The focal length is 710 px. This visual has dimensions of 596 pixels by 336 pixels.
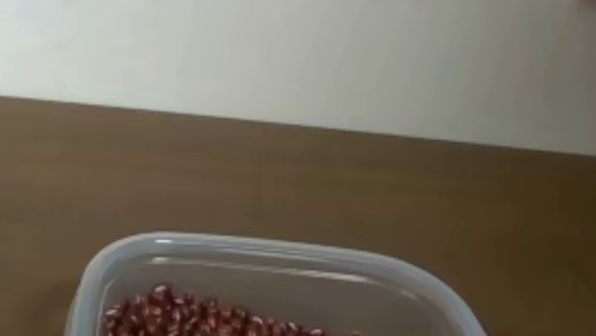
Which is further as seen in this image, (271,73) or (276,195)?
(271,73)

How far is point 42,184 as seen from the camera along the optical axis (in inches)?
18.60

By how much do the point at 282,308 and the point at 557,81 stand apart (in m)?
0.43

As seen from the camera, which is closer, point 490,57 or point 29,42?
point 29,42

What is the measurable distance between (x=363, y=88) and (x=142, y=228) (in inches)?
10.51

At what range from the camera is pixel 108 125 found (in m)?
0.57

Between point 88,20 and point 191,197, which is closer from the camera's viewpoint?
point 191,197

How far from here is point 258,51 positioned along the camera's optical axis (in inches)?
24.04

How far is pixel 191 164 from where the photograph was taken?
0.54 m

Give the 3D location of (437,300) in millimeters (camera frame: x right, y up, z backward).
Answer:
(57, -56, -313)

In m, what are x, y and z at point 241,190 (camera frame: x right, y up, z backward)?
(-0.043, -0.017, -0.518)

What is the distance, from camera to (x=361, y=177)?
57.7cm

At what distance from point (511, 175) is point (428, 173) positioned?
0.241 ft

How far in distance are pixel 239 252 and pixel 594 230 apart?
34.9 centimetres

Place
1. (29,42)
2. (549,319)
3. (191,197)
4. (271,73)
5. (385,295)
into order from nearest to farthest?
(385,295)
(549,319)
(191,197)
(29,42)
(271,73)

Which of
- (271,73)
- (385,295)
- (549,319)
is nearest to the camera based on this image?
(385,295)

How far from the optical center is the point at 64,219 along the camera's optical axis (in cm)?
43.9

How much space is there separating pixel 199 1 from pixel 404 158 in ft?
0.70

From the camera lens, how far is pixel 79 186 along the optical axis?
47.9cm

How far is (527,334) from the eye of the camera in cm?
43.2

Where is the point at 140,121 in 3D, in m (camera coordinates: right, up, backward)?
(-0.134, 0.040, -0.595)

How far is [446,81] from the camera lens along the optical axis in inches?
25.55

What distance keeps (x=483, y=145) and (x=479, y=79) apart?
6.3 cm
